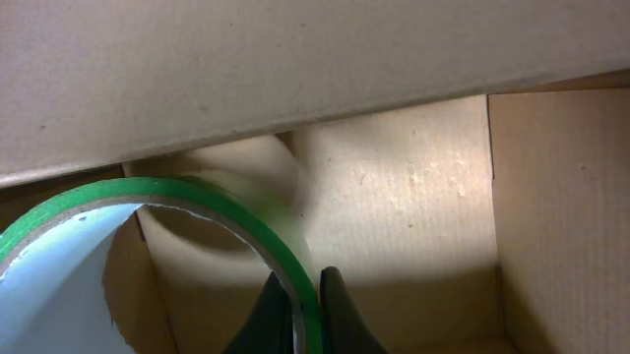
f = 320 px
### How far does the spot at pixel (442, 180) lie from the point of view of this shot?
15.9 cm

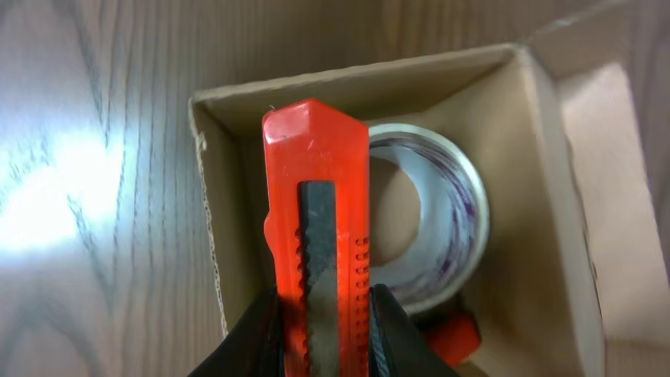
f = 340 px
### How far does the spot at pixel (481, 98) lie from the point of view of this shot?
17.6 cm

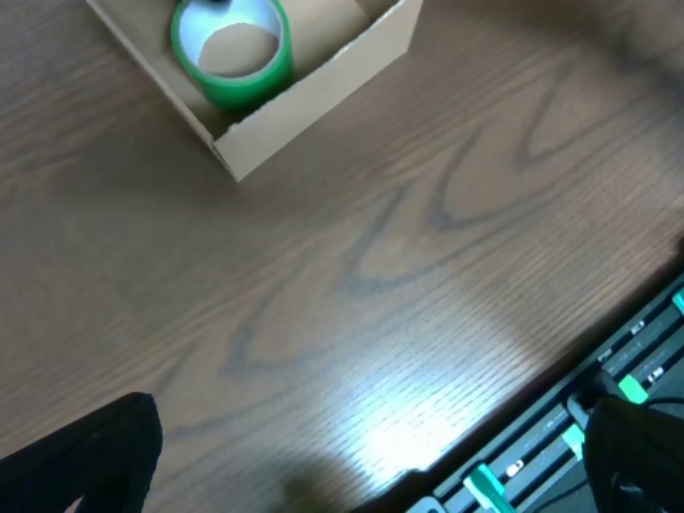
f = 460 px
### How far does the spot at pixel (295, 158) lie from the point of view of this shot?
39.9 cm

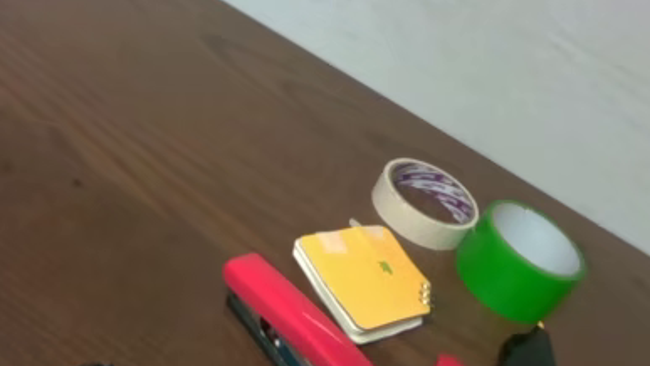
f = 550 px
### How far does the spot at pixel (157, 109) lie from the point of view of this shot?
43.8 cm

